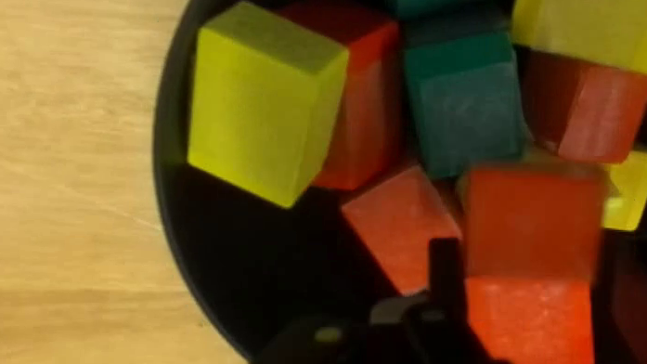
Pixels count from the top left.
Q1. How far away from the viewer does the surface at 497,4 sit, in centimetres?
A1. 17

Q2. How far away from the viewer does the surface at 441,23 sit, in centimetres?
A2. 17

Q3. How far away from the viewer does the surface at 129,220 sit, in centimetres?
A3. 24

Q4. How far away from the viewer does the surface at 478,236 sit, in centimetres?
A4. 16

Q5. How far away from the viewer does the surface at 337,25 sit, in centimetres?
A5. 16

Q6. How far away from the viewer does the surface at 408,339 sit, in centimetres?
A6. 12

